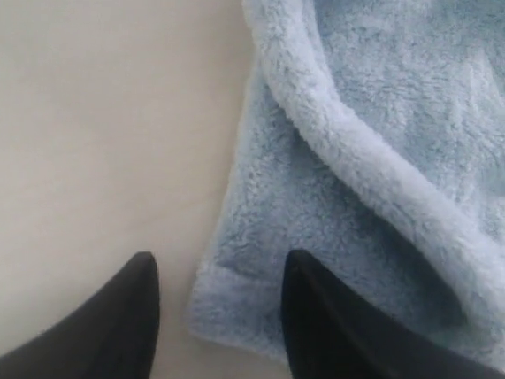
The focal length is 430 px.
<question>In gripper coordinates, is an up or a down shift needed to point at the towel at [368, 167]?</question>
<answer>up</answer>
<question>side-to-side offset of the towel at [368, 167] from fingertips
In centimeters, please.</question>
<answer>4.0 centimeters right</answer>
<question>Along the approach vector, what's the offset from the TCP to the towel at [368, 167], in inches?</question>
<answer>0.6 inches</answer>
